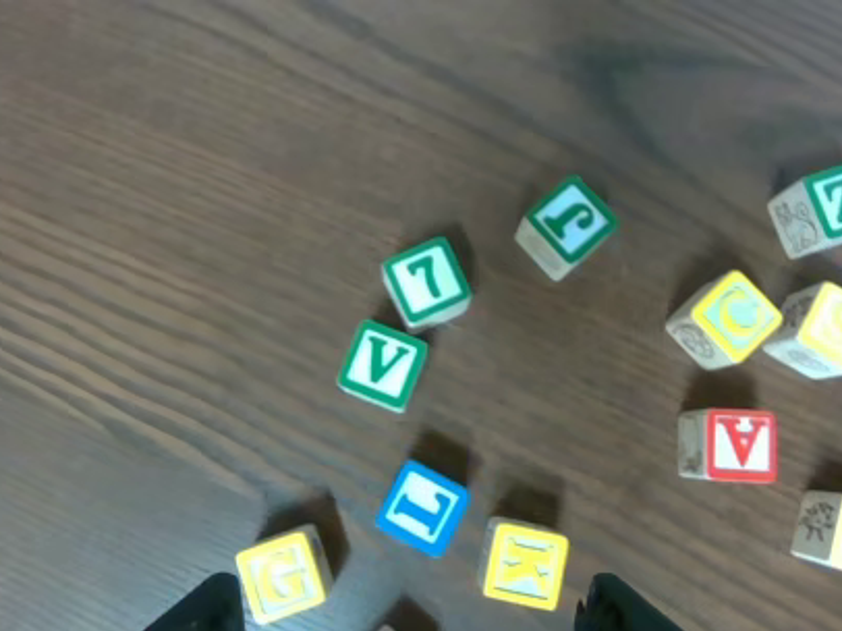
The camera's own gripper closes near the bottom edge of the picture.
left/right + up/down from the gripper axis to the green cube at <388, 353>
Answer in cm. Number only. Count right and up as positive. [-0.7, -4.4]
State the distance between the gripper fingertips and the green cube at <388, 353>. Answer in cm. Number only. 19.1
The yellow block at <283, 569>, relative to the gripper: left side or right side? left
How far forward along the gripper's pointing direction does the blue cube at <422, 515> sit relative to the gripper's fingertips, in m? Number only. 0.149
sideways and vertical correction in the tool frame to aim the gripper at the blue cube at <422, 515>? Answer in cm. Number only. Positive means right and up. [0.7, -9.9]
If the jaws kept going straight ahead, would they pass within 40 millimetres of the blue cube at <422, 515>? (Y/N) N
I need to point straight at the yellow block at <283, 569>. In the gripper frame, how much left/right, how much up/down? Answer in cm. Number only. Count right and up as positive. [-4.9, -11.8]
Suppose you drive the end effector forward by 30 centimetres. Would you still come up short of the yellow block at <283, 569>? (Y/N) N
